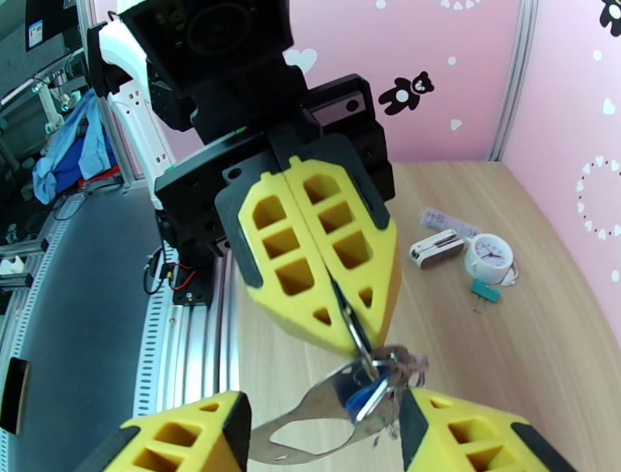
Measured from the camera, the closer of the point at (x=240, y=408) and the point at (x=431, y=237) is the point at (x=240, y=408).
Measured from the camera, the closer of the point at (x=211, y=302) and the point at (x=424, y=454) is the point at (x=424, y=454).
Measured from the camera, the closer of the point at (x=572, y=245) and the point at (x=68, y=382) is the point at (x=68, y=382).
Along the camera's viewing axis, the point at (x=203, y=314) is 48.5 cm out.
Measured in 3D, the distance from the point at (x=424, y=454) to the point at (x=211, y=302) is 48.1 cm.
